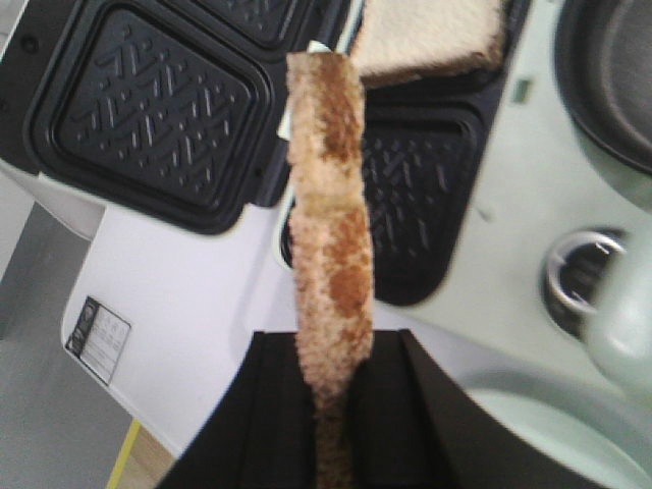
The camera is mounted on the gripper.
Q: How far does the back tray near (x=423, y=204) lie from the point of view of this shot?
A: The back tray near (x=423, y=204) sits about 30.0 cm away.
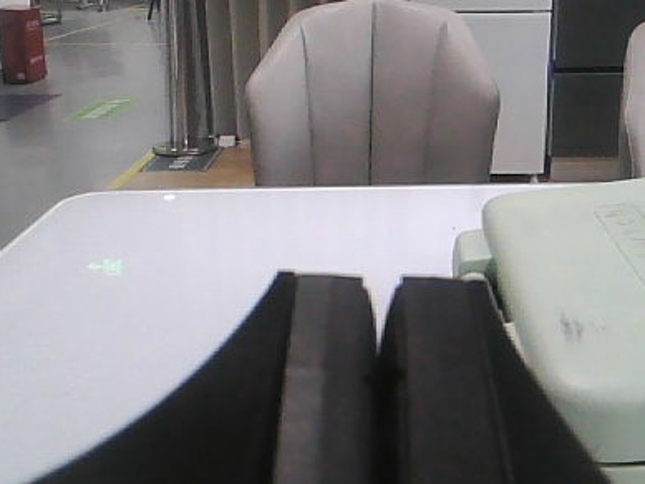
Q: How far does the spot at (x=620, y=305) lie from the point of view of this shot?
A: The spot at (x=620, y=305) sits about 40.5 cm away.
